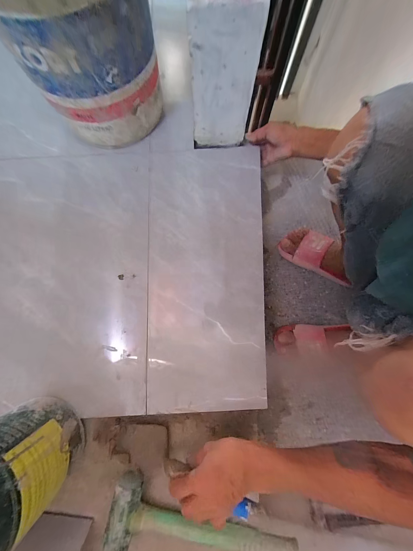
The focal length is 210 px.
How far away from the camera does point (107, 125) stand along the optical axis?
461 mm

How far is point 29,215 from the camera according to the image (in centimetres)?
48.0

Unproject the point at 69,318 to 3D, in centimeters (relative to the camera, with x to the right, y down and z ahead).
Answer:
(-29.6, 9.3, 44.5)

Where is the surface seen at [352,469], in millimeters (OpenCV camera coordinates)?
(183, 243, 260)

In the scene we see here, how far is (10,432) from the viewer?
0.980 feet

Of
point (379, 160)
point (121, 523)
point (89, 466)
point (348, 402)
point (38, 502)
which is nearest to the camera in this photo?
point (379, 160)

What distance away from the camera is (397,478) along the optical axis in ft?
0.783

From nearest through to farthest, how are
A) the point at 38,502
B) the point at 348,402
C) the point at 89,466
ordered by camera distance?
the point at 38,502
the point at 89,466
the point at 348,402

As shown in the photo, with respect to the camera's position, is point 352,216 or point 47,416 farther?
point 47,416

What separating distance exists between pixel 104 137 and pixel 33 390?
56.9 cm

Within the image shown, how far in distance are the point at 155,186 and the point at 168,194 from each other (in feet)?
0.121

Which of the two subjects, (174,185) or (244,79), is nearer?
(244,79)

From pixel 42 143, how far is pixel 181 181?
0.400 metres

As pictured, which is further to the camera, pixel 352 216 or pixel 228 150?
pixel 228 150

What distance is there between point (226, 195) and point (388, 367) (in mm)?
438

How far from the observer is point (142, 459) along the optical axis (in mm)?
367

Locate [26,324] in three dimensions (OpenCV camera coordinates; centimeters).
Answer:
(-38.2, 10.5, 44.0)

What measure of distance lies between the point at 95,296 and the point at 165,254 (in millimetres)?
176

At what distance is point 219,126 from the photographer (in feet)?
1.595

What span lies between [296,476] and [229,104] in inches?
25.82

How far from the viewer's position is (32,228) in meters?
0.475

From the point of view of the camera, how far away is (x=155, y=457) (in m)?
0.371

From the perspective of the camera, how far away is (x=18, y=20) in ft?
0.957
